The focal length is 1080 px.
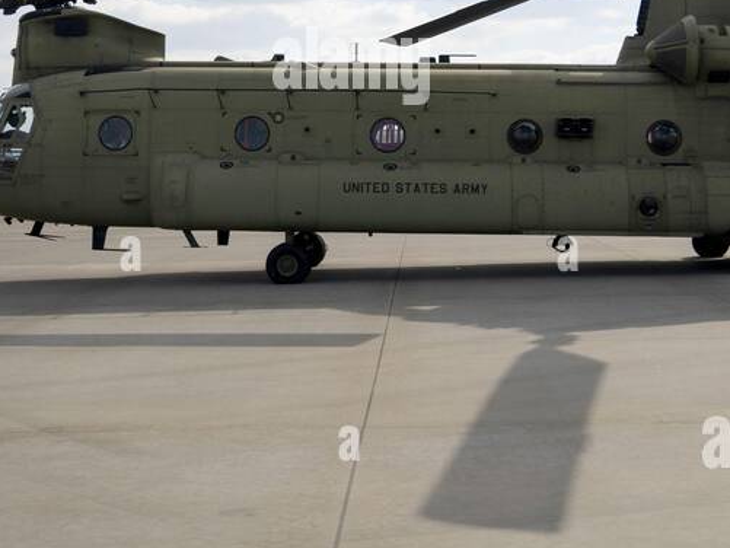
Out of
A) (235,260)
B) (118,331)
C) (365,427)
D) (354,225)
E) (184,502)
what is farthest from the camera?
(235,260)

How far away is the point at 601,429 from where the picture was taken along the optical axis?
6.85m

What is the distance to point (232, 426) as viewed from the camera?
7.09 meters

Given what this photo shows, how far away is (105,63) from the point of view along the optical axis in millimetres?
15389

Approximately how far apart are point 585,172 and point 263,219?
448 centimetres

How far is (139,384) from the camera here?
844 cm

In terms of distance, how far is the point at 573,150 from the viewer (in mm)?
14941

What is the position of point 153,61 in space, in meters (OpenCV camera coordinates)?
(-3.12, -3.13, 15.63)

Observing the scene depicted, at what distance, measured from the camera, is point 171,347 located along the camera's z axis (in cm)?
1002

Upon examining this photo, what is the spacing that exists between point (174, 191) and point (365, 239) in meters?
9.71

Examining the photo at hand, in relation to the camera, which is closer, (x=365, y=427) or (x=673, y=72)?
(x=365, y=427)

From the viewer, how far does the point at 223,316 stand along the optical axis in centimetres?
1193

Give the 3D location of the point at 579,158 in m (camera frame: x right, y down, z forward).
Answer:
(2.98, -1.62, 14.94)

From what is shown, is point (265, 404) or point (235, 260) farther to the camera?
point (235, 260)

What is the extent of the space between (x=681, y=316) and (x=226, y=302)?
527cm

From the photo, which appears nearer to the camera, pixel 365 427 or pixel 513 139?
pixel 365 427

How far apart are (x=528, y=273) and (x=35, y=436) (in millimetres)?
9882

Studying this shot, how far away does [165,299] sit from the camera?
13.5 meters

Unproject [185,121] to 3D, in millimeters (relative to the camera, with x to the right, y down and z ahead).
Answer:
(-2500, -2124, 14858)

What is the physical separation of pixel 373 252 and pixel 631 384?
12.2 metres

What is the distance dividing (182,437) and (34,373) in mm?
2541

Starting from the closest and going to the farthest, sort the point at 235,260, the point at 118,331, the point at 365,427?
the point at 365,427, the point at 118,331, the point at 235,260

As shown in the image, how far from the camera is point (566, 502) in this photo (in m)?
5.50
